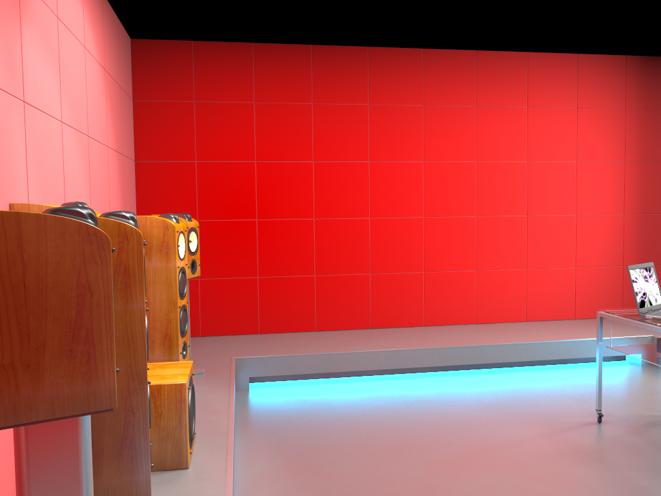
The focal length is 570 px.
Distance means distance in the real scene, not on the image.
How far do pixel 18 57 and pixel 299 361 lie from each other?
275 cm

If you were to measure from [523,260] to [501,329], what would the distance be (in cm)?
72

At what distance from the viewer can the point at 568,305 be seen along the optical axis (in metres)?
5.46

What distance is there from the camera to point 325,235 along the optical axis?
505 centimetres

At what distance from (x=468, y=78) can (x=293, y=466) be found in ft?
12.3

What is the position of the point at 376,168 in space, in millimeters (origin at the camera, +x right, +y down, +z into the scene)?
(404, -708, 5087)

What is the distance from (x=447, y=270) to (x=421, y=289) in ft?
0.97

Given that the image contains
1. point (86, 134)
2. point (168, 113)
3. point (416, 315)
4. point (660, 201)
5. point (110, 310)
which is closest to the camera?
point (110, 310)

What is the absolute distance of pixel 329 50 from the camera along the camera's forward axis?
4.97 m

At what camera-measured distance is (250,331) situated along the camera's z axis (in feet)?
16.4

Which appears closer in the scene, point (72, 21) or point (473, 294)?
point (72, 21)

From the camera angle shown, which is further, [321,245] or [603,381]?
[321,245]

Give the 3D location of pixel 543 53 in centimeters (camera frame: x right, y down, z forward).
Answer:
(196, -179, 528)

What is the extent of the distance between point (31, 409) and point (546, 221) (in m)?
5.04

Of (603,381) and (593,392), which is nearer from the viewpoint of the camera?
(593,392)

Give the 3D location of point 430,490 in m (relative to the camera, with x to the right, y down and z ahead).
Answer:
(0.47, 1.12, 2.65)

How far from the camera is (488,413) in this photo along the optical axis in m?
3.67

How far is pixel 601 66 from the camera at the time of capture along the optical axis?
5.38 meters

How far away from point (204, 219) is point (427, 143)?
2.09 meters

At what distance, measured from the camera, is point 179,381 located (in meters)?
2.34

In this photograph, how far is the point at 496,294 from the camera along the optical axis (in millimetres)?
5334

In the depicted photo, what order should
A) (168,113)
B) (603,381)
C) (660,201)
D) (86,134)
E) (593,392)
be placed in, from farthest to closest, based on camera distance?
1. (660,201)
2. (168,113)
3. (603,381)
4. (593,392)
5. (86,134)

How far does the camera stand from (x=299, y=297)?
5.04m
